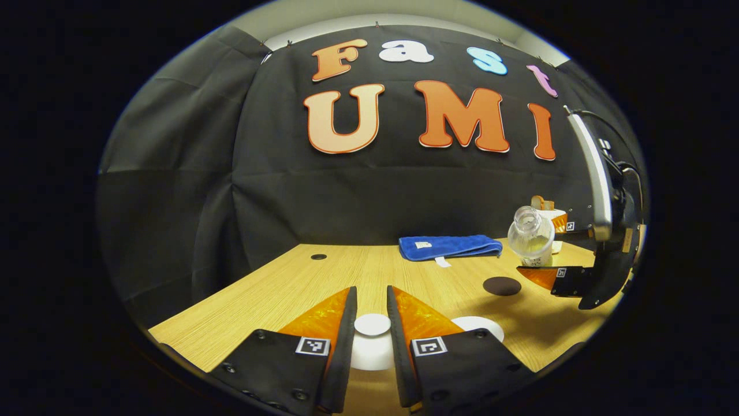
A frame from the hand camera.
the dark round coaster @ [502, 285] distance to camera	30.6 cm
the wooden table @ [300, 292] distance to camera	35.1 cm
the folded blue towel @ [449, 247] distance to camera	55.2 cm
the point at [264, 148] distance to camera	58.4 cm
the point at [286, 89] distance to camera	54.8 cm
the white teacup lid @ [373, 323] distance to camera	9.3 cm
